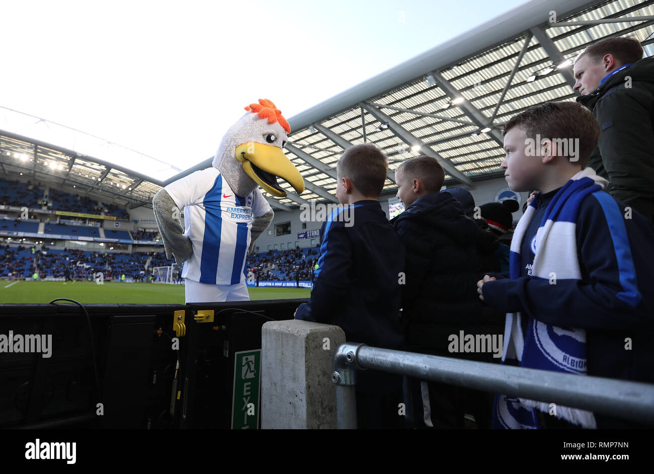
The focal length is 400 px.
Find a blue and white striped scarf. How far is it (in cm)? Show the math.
Location: (538, 332)
Opposite edges: (530, 427), (573, 176)
Span in pixels = sqrt((573 - 530)**2 + (427 - 176)**2) = 255 px
True span ~ 69.0 cm
Depth = focal length * true span / span in pixels = 400 * 69.0 / 255 = 108.2 cm
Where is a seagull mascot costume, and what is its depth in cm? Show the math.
Location: (227, 205)
Opposite edges: (185, 299), (274, 105)
Span in pixels = sqrt((274 - 185)**2 + (299 - 105)**2) = 213 px
True span ~ 112.5 cm
Depth = focal length * true span / span in pixels = 400 * 112.5 / 213 = 211.3 cm
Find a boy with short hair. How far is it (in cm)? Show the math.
Location: (361, 279)
Opposite edges: (352, 148), (373, 426)
Span in pixels = sqrt((373 - 352)**2 + (426 - 148)**2) = 279 px
True span ~ 96.8 cm
Depth = focal length * true span / span in pixels = 400 * 96.8 / 279 = 138.8 cm
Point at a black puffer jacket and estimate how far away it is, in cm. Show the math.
Location: (440, 273)
Opposite edges: (434, 193), (446, 354)
Span in pixels = sqrt((446 - 434)**2 + (354 - 193)**2) = 161 px
True span ~ 64.2 cm
Depth = focal length * true span / span in pixels = 400 * 64.2 / 161 = 159.5 cm
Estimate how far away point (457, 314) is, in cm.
152.7
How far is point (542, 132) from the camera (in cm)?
121.1
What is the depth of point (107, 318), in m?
1.32
